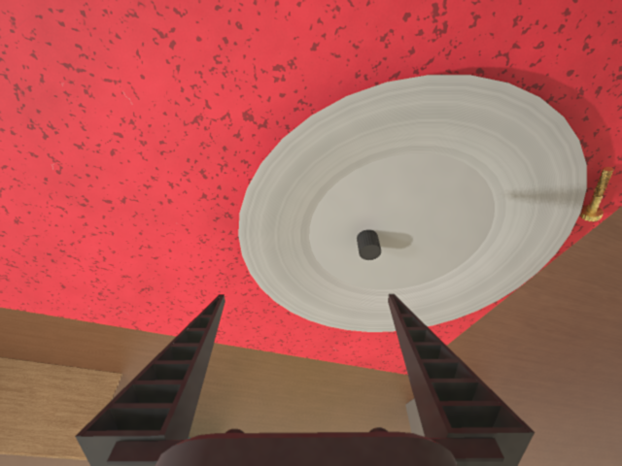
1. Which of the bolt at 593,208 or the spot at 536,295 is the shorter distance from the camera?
The bolt at 593,208
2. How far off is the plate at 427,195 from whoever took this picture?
25.0 cm
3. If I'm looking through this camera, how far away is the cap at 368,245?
25.9 cm
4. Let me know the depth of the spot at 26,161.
23.0 cm
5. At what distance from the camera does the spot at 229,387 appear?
198.1 cm
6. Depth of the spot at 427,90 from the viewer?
18.6 cm
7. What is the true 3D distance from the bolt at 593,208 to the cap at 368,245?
17.0 cm
